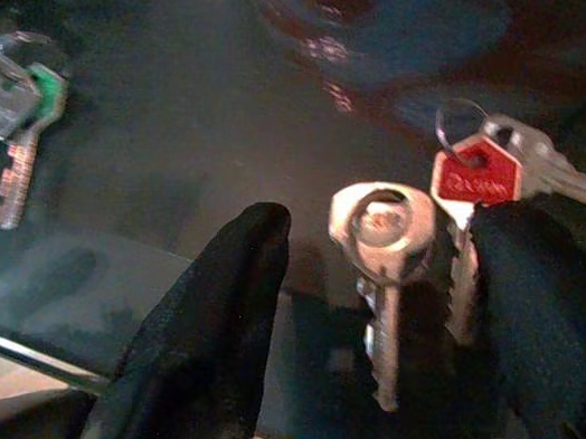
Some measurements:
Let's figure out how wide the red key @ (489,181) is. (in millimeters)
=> Maybe 20 millimeters.
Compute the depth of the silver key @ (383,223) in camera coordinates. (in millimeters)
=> It's about 103 millimeters away.
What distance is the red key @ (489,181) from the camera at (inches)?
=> It's about 4.2 inches away.
